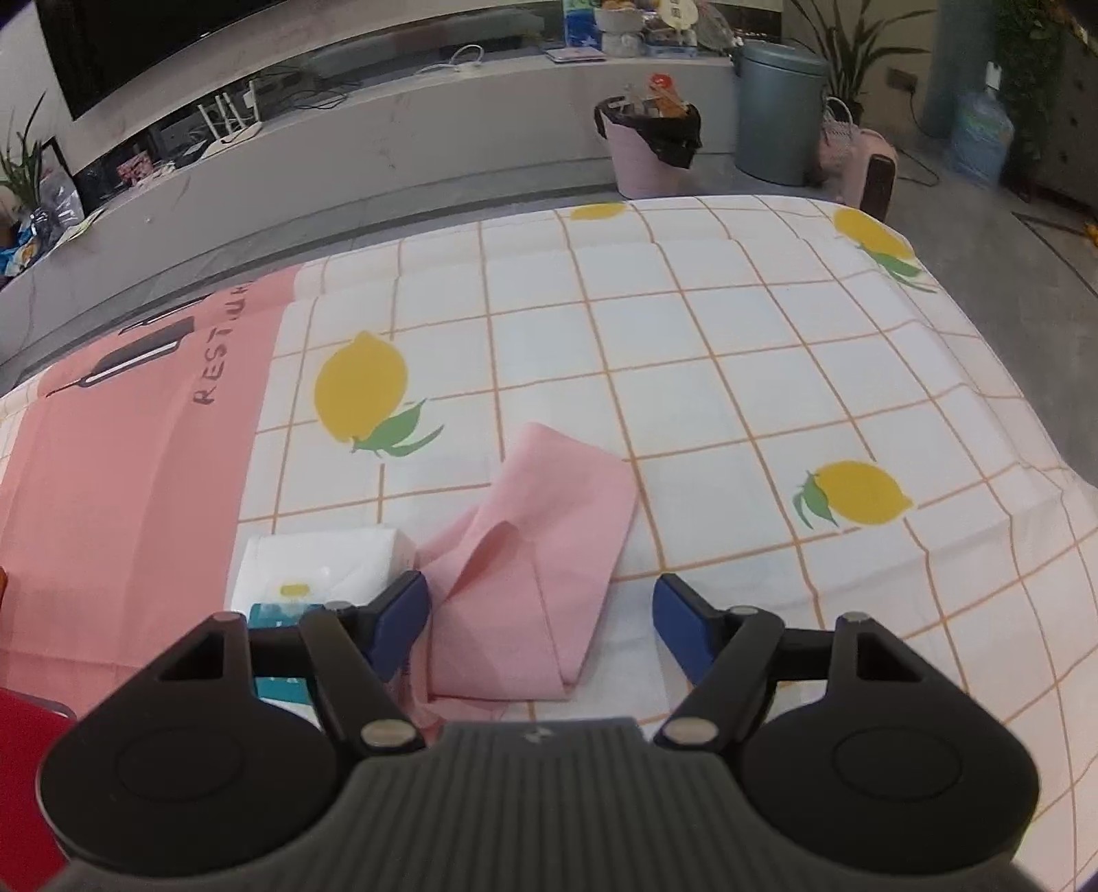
**Question:** Could you check if the tissue pack is to the left or right of the crumpled pink cloth located at (536,549) in this image?
**Answer:** left

**Question:** In image coordinates, must the grey bin located at (779,110) move up or down to reach the crumpled pink cloth located at (536,549)?
**Answer:** down

**Question:** Vertical direction only, in the image: which way is the grey bin located at (779,110) from the tissue pack, up or down?
**Answer:** up

**Question:** The tissue pack is fixed. To meet it, should the pink bin located at (645,151) go farther from the camera or closer to the camera? Reply with one of those two words.
**Answer:** closer

**Question:** Seen from the camera, does the grey bin located at (779,110) appear closer or farther than the tissue pack?
**Answer:** farther

**Question:** Camera directions only: what left/right, up/down and forward/back move takes the pink bin located at (645,151) to the crumpled pink cloth located at (536,549)? Report lengths in cm.
**Answer:** 22.7 cm to the left, 70.5 cm down, 79.0 cm back

**Question:** Is the crumpled pink cloth located at (536,549) wider than a width of 10 cm? (yes/no)
**Answer:** no

**Question:** Which direction, right or left, would a robot push the crumpled pink cloth located at (536,549) to get it to the grey bin located at (779,110)?
**Answer:** right

